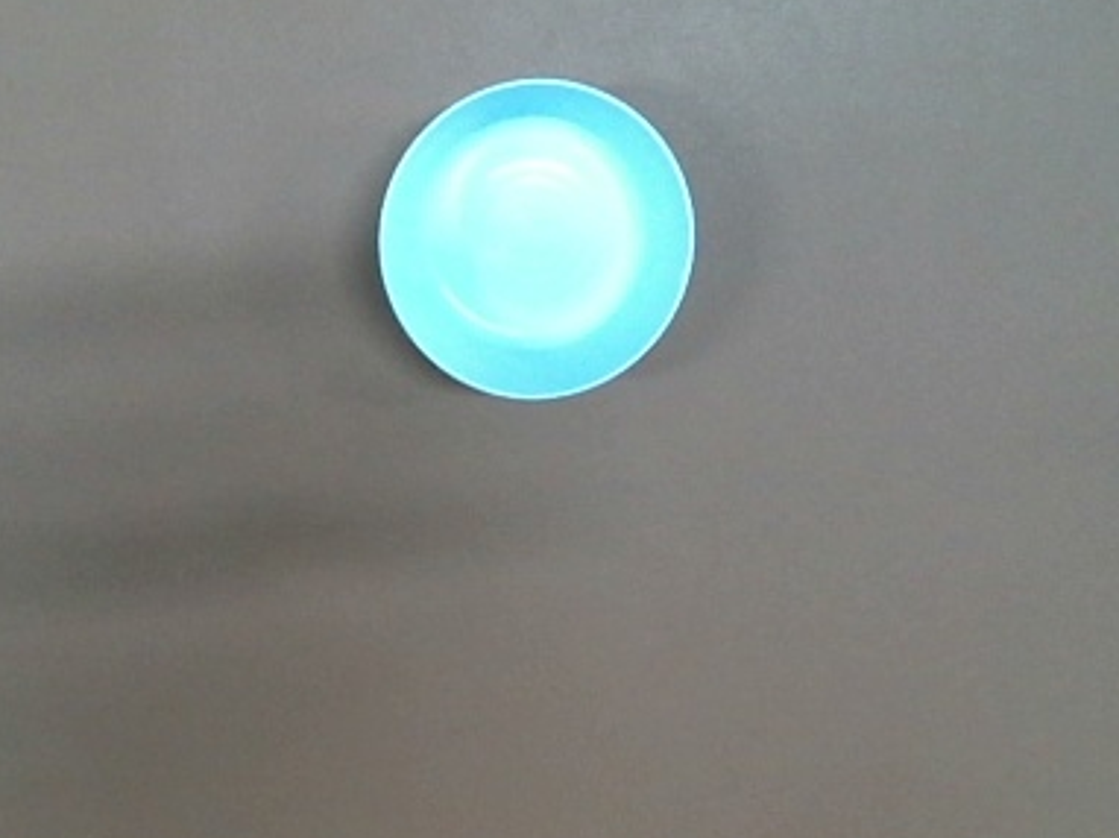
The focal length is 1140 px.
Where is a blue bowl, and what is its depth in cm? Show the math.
Position in the image: (540, 209)
Edges: (536, 80), (536, 397)
Span in the image = 397 - 80 = 317 px
Physical span ~ 12.3 cm
Distance = focal length * physical span / span in the image = 1140 * 12.3 / 317 = 44.2 cm
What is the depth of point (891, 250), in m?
0.465
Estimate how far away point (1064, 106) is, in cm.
44.5
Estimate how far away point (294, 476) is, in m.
0.506
